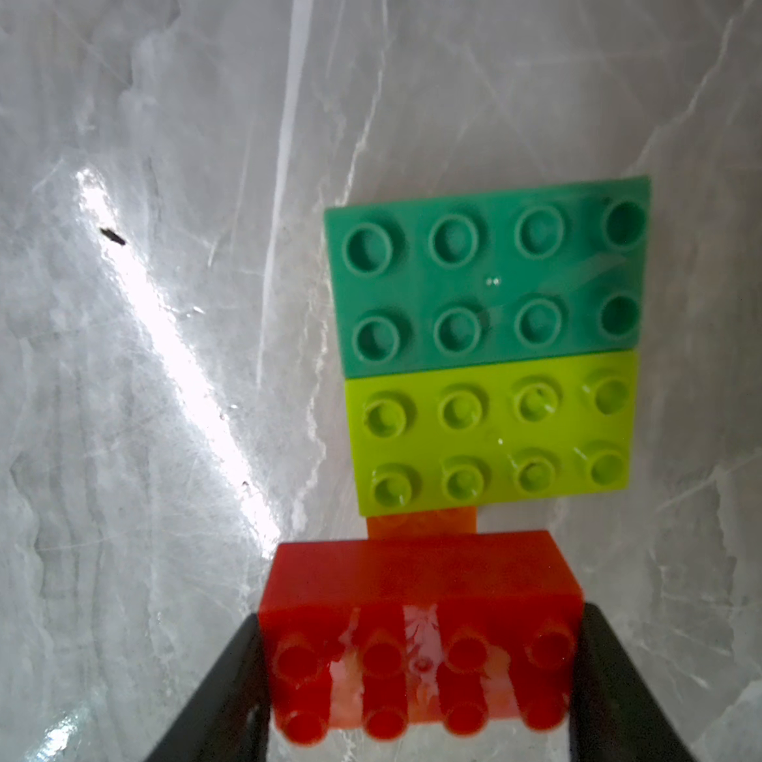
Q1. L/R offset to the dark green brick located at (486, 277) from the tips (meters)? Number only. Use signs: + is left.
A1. -0.019

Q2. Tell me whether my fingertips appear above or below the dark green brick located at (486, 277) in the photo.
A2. below

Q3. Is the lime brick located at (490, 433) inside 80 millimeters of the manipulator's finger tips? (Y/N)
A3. Y

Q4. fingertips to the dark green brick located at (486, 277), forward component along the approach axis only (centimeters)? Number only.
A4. 2.4

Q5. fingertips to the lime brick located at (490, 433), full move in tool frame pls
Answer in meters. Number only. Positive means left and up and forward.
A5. -0.022, 0.037, 0.020

